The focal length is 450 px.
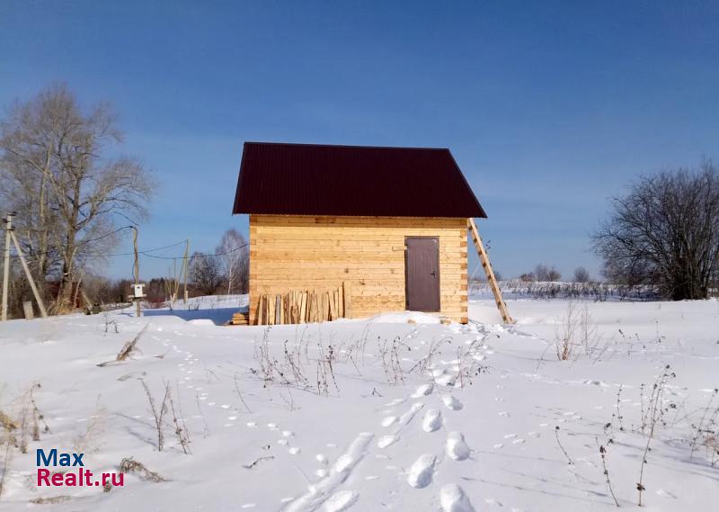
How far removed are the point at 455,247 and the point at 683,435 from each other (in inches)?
431

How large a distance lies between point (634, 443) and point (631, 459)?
40 centimetres

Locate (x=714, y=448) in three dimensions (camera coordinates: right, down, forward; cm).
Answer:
(263, 143, 337)

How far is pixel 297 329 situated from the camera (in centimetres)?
1153

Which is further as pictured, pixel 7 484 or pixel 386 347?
pixel 386 347

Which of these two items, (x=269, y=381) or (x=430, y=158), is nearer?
(x=269, y=381)

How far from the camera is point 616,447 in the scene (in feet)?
11.5

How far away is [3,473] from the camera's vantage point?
3232 mm

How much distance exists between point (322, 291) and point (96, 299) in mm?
23706

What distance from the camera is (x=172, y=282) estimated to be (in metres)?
50.2

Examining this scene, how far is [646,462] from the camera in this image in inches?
127

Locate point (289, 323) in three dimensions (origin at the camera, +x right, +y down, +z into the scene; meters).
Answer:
(-2.04, 1.98, 13.33)

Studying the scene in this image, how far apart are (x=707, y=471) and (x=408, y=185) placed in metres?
13.1

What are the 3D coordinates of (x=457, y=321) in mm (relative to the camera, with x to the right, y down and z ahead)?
(3077, 2070, 14336)

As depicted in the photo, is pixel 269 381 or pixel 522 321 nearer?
pixel 269 381

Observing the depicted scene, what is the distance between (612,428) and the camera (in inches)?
156

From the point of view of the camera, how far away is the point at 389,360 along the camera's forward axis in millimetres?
7578

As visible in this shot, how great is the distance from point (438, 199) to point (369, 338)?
22.1ft

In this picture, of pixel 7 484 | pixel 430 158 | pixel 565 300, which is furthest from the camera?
pixel 565 300

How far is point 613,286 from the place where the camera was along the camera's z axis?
107 feet

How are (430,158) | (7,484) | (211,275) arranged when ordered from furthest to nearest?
1. (211,275)
2. (430,158)
3. (7,484)

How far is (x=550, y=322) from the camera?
15.5 m

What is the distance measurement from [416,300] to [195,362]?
8.21 metres
